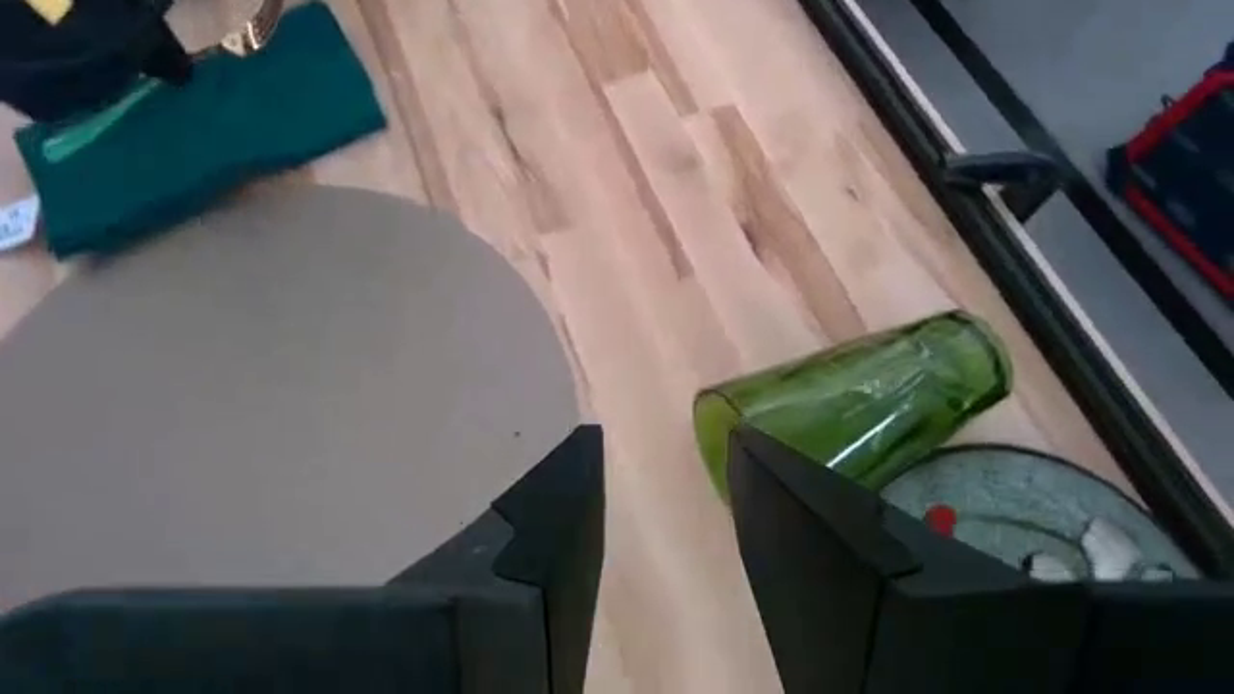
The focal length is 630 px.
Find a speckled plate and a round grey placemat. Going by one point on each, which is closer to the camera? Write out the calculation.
Speckled plate: at (1026, 500), depth ≈ 35.1 cm
Round grey placemat: at (284, 384), depth ≈ 38.8 cm
Depths: 35.1 < 38.8
Closer: speckled plate
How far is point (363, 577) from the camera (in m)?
0.35
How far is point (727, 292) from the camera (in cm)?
41.6
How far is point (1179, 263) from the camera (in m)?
1.35
